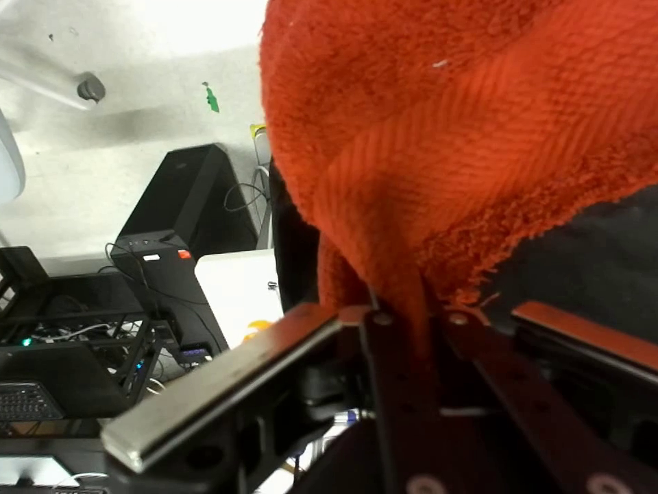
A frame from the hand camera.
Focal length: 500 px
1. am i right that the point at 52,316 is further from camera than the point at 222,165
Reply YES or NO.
YES
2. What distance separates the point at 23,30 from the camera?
138 cm
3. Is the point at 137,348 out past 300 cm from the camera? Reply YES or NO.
NO
